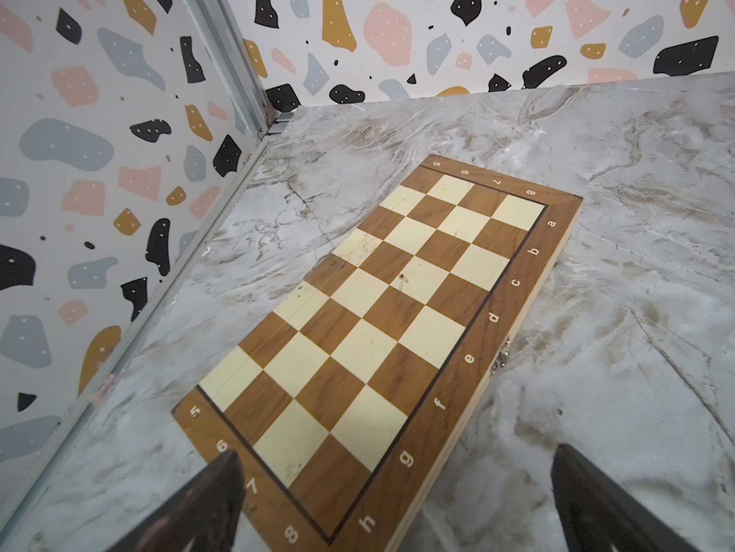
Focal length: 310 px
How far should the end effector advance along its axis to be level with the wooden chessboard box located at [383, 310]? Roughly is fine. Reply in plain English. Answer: Around 84 mm forward.
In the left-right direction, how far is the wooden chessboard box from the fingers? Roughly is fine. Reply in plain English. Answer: Estimate: 9 mm left.
